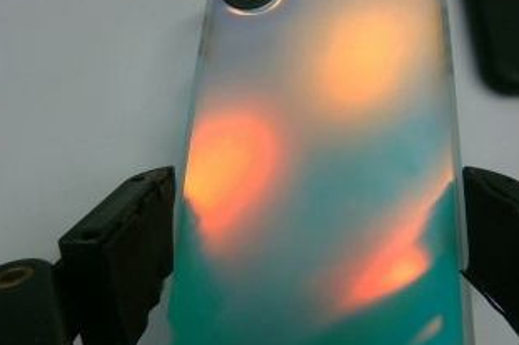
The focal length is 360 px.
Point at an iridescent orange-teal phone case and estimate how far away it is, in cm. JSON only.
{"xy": [321, 102], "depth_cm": 8.8}
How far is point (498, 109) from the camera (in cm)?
14.3
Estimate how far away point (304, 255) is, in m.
0.079
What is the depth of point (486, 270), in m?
0.075
